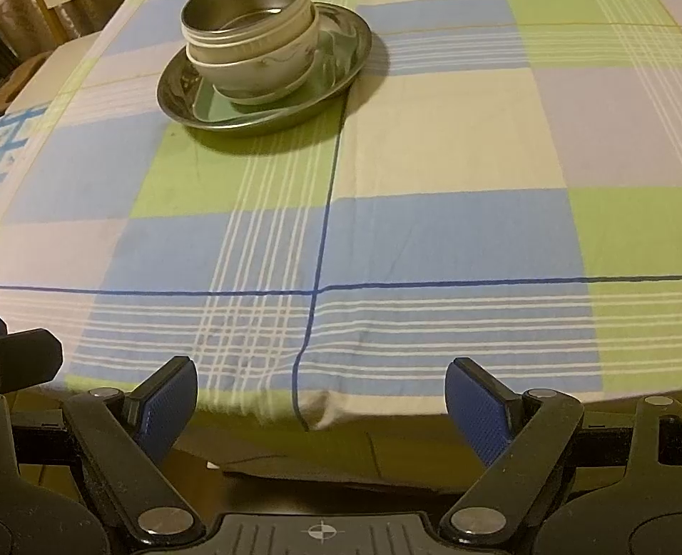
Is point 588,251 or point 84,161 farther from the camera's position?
point 84,161

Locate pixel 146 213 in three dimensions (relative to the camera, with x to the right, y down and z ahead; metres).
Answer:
(-0.164, -0.053, 0.427)

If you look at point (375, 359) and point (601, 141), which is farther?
point (601, 141)

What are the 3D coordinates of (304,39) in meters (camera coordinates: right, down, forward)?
(-0.029, -0.201, 0.419)

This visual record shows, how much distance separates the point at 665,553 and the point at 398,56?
0.49 meters

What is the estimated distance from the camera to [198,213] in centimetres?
41.4

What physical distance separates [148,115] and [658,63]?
0.51 m

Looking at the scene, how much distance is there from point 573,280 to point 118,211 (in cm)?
36.6

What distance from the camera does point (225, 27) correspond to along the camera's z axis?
1.496 feet

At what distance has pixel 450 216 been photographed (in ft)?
1.16

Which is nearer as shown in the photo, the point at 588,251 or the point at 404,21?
the point at 588,251

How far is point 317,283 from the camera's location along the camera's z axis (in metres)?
0.35

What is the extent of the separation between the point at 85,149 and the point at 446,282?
1.324 ft

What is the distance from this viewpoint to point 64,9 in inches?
65.74

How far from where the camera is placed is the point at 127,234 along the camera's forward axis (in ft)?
1.37

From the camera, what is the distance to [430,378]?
0.959ft

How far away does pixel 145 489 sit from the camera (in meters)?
0.07

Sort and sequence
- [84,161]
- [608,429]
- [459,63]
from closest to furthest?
[608,429] → [459,63] → [84,161]

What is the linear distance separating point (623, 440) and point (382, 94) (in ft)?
1.35

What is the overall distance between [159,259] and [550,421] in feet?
1.17

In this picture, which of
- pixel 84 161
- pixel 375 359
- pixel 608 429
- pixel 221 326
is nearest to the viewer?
pixel 608 429

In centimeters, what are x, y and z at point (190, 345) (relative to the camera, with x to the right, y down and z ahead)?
(-9.9, 4.6, 34.3)

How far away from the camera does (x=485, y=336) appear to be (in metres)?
0.30
